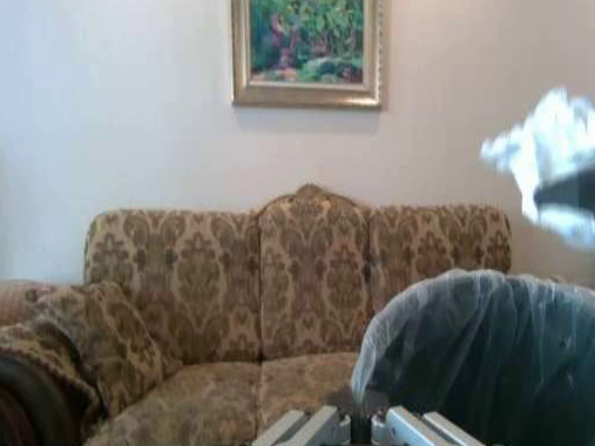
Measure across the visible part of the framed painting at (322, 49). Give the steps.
Actual size: about 78.0 cm
Endpoints: (234, 49), (381, 49)
Size in the image = 381 - 234 = 147 px
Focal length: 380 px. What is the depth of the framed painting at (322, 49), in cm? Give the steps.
Distance = focal length * actual size / size in the image = 380 * 78.0 / 147 = 201.6 cm
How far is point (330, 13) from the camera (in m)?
2.017
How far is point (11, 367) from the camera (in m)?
1.059
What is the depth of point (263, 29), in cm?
196.4
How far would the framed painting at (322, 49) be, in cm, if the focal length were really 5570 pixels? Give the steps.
Distance = focal length * actual size / size in the image = 5570 * 78.0 / 147 = 2955.5 cm
